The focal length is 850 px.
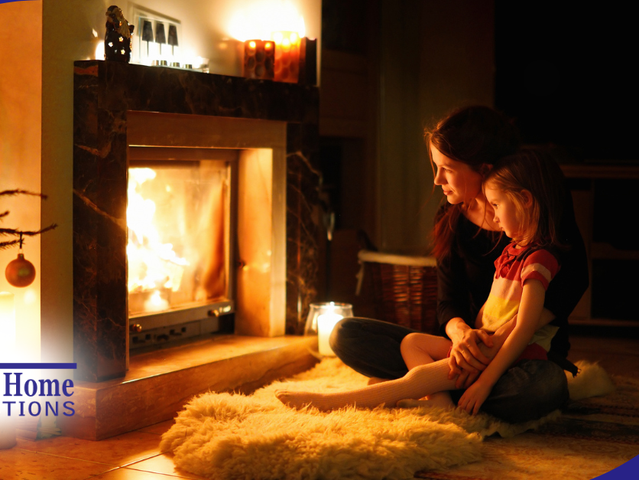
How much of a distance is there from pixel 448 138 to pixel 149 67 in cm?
81

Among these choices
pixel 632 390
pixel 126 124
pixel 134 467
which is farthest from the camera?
pixel 632 390

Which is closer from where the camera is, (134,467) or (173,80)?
(134,467)

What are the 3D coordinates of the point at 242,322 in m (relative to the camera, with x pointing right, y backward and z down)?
(-0.27, -2.93, 0.29)

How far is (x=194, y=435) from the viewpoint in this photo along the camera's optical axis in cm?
195

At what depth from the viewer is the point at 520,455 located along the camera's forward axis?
199cm

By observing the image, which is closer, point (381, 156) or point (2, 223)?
point (2, 223)

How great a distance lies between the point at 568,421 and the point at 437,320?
0.43 m

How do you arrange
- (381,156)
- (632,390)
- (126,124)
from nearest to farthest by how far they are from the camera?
1. (126,124)
2. (632,390)
3. (381,156)

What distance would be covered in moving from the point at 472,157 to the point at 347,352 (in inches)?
25.7

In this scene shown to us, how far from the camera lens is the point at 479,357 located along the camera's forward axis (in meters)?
2.08

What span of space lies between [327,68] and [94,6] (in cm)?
199

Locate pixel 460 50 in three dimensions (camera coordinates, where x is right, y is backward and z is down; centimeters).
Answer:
(71, -436, -96)

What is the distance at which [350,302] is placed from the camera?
13.6 ft

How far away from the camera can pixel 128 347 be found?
2253mm

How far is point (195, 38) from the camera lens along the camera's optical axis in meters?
2.56

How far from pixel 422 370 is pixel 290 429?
405 millimetres

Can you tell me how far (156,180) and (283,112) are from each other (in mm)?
536

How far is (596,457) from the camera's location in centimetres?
198

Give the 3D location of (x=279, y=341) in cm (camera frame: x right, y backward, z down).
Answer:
(-13, -284, 34)

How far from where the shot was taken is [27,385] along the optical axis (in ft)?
6.90

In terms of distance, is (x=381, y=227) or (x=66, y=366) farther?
(x=381, y=227)

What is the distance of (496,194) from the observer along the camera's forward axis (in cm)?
212
